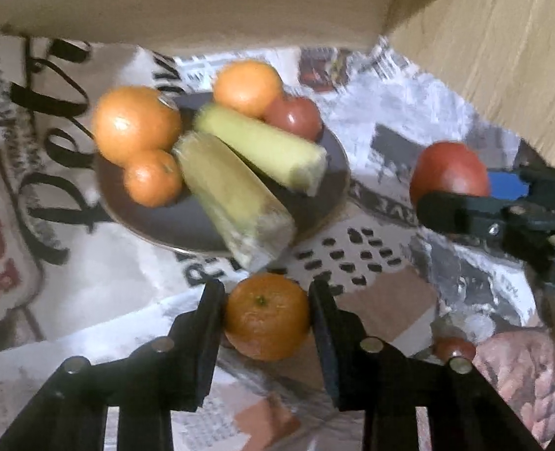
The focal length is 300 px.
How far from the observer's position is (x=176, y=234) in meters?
0.171

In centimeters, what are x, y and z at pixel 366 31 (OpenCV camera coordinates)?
(14.1, -29.7, 38.1)

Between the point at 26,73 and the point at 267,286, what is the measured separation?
229mm

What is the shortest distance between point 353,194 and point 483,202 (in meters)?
0.129

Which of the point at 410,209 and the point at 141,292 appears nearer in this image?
the point at 141,292

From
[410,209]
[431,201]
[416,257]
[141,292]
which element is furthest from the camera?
[410,209]

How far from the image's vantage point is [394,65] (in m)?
0.394

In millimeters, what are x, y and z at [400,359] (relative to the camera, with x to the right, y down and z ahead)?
(34, 37, 72)

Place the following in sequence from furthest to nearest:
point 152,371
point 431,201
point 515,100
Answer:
point 515,100 → point 431,201 → point 152,371

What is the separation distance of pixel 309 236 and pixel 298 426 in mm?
109

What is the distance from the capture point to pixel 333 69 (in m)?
0.400

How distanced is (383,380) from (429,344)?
0.380 ft

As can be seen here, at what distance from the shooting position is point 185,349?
78 millimetres

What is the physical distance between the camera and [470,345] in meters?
0.141

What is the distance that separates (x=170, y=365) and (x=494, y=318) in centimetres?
20.1

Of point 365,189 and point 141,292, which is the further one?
point 365,189

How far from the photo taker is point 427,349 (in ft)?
0.503

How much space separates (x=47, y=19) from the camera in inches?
7.03

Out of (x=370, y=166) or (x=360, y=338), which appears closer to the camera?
(x=360, y=338)

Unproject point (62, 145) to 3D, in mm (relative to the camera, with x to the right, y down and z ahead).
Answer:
(-187, -67, 207)

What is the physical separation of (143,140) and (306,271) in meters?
0.135

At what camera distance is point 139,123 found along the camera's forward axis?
17.3cm

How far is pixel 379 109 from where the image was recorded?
0.345 metres
